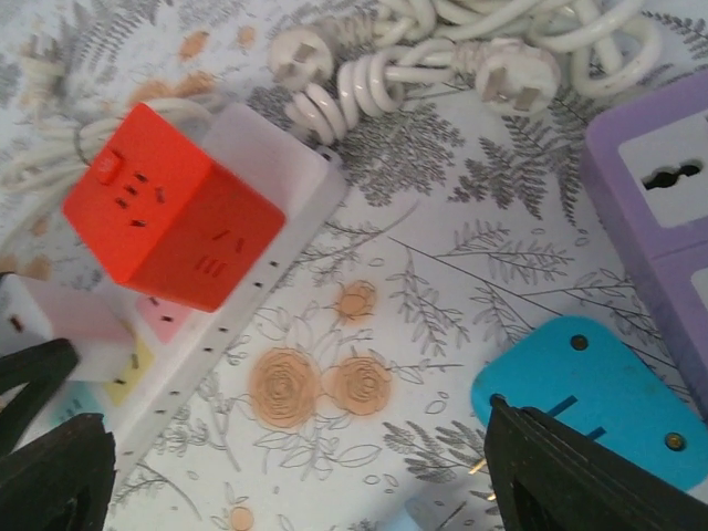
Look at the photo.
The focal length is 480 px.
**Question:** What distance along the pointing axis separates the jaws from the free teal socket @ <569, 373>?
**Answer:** 6.7 cm.

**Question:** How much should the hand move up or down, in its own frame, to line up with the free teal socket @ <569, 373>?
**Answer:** Down 3.4 cm.

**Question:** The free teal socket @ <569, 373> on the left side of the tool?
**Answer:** No.

